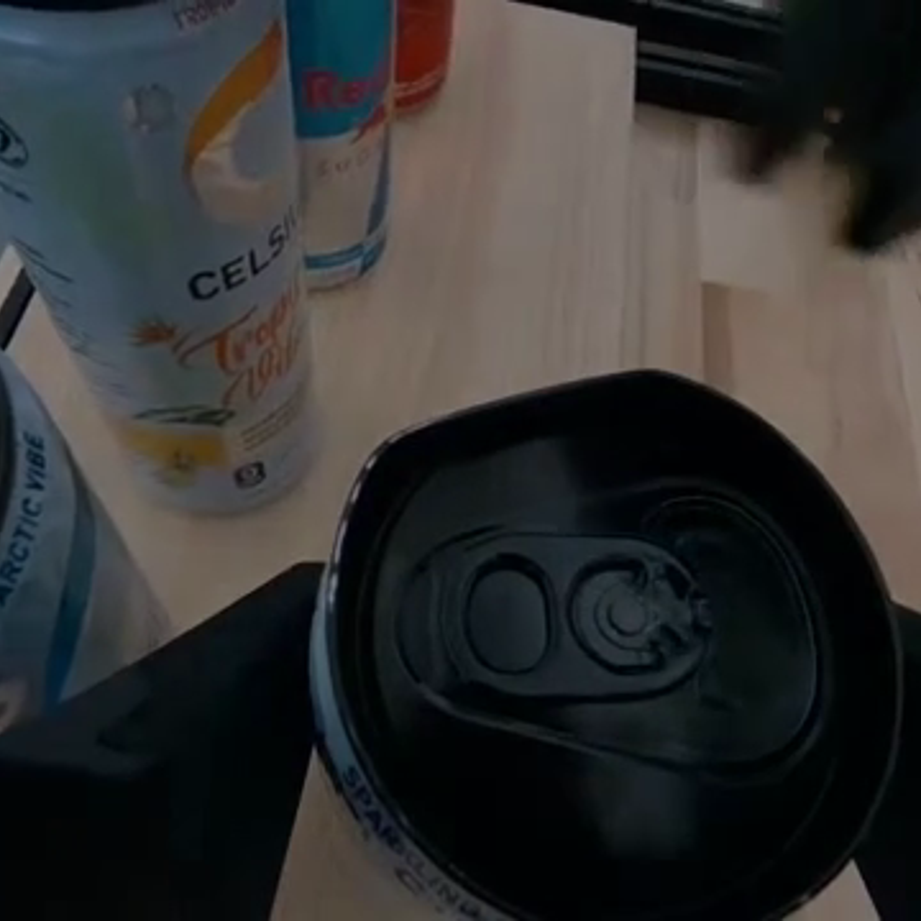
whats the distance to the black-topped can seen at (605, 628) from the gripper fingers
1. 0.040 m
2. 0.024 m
2.
